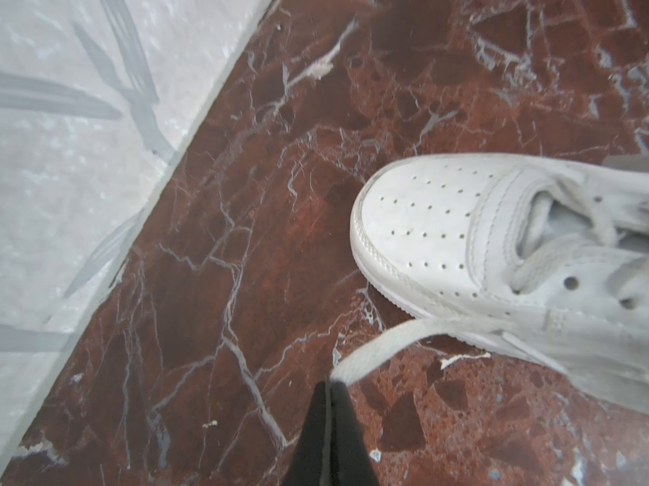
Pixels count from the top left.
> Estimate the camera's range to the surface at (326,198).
approximately 209 millimeters
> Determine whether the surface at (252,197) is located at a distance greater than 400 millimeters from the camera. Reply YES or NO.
NO
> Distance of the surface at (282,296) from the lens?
approximately 199 millimeters
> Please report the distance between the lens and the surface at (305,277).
approximately 197 millimeters
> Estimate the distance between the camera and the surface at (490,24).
approximately 205 millimeters
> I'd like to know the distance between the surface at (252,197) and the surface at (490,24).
approximately 225 millimeters
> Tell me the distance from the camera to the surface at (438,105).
approximately 200 millimeters
